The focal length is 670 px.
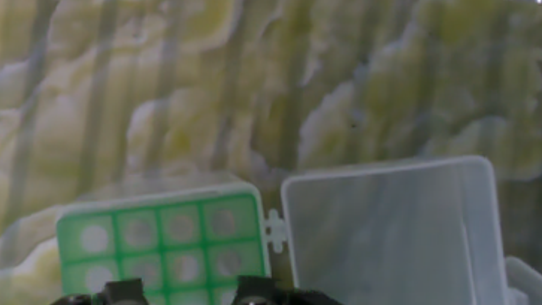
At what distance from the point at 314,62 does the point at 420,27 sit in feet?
0.225

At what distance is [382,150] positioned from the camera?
0.423 m

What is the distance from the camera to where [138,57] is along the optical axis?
402 mm

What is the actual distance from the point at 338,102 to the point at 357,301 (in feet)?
0.397

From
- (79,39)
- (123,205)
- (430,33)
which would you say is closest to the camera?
(123,205)

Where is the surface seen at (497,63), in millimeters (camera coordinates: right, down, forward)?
(138, -55, 428)

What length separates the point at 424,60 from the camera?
42.3 centimetres

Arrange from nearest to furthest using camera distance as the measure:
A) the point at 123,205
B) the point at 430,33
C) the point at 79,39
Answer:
the point at 123,205 → the point at 79,39 → the point at 430,33

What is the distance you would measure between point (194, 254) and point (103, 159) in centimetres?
15.0

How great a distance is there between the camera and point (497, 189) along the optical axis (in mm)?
434

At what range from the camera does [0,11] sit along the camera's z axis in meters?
0.390

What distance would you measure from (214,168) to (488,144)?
16.9 cm

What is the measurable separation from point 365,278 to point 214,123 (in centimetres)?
13.1

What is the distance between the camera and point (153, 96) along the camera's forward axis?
0.404m

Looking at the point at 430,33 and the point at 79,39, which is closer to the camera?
the point at 79,39

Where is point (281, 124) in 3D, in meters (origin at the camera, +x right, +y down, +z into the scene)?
(0.006, -0.017, 0.414)

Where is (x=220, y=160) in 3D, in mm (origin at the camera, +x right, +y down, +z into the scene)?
(-31, 5, 411)

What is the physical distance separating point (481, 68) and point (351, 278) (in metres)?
0.151

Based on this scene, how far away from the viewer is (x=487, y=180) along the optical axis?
0.428m

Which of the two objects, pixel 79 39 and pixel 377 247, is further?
pixel 377 247

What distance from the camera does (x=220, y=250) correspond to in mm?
277

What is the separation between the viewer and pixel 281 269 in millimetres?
419
